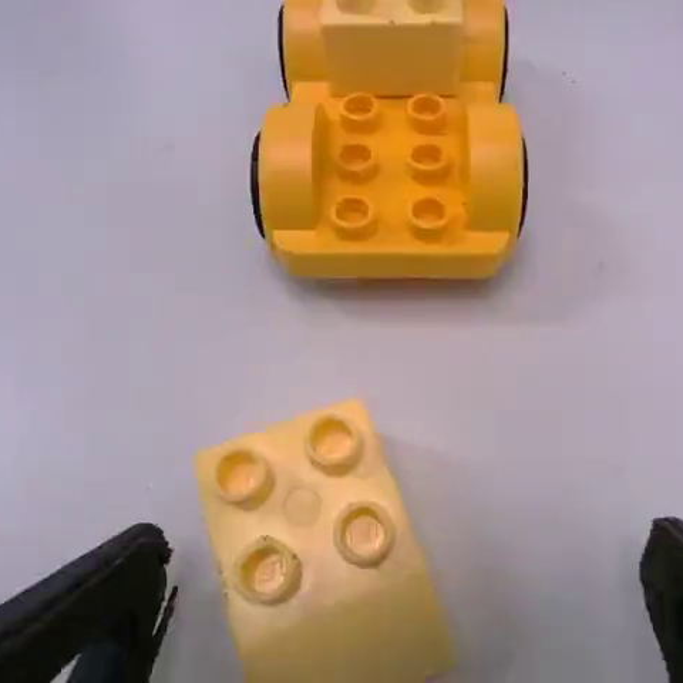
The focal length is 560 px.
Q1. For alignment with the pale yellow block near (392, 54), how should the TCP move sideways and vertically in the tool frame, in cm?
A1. 0.4 cm to the left / 7.8 cm up

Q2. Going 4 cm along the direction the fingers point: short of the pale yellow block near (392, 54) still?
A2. Yes

